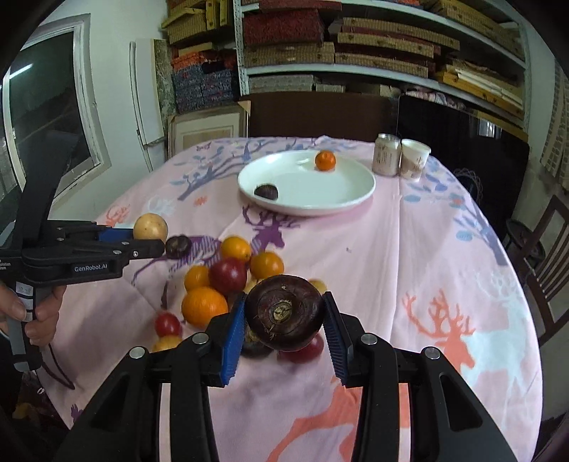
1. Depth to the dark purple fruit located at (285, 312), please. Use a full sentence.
Looking through the camera, the dark purple fruit located at (285, 312) is about 10.5cm away.
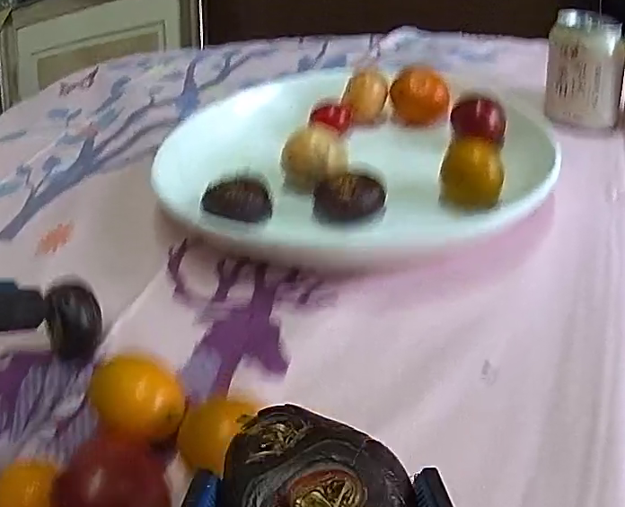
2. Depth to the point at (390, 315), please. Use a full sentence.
Looking through the camera, the point at (390, 315) is about 25.7cm away.
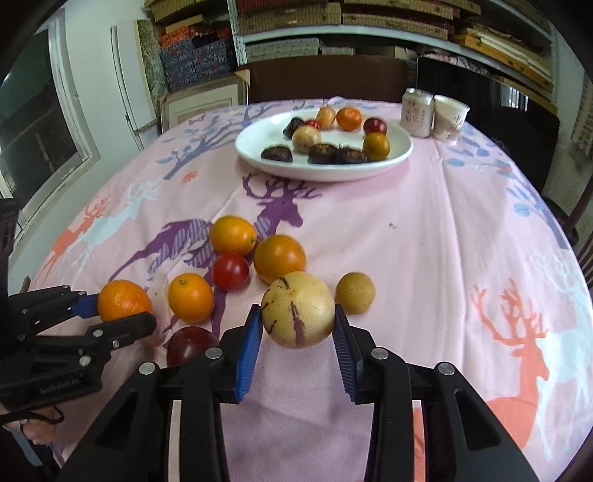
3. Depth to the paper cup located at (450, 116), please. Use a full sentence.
Looking through the camera, the paper cup located at (450, 116) is about 28.8cm away.
